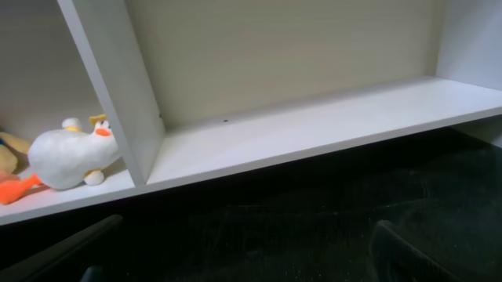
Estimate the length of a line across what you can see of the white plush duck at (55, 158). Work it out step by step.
Physical span ≈ 7.5 cm
Opposite edges: (49, 131), (62, 189)
Span in the image = √((62 - 49)² + (189 - 131)²) = 59 px
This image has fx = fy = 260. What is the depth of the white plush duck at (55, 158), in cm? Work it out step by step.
Distance = focal length · physical span / span in the image = 260 · 7.5 / 59 = 33.1 cm
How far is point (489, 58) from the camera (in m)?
0.39
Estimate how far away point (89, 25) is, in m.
0.25
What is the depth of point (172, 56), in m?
0.43
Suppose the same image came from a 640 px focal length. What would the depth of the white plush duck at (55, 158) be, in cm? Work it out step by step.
Distance = focal length · physical span / span in the image = 640 · 7.5 / 59 = 81.4 cm
